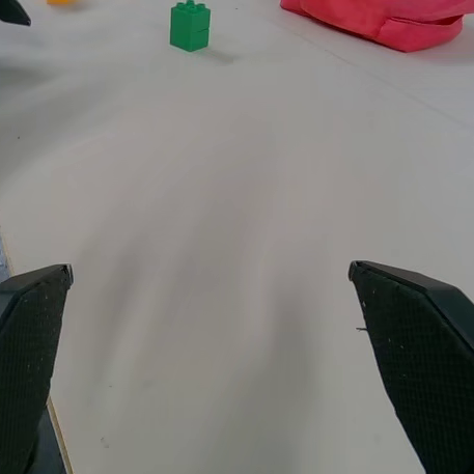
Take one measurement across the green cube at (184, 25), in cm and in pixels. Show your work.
Physical size ~ 4.1 cm
Edge pixels: (170, 25), (208, 25)
Size in pixels = 208 - 170 = 38 px
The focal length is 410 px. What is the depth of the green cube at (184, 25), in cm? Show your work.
Distance = focal length * physical size / size in pixels = 410 * 4.1 / 38 = 44.2 cm
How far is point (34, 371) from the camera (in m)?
0.078
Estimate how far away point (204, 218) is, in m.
0.239
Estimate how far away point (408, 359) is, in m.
0.078
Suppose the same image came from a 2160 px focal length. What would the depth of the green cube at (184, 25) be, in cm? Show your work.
Distance = focal length * physical size / size in pixels = 2160 * 4.1 / 38 = 233.1 cm
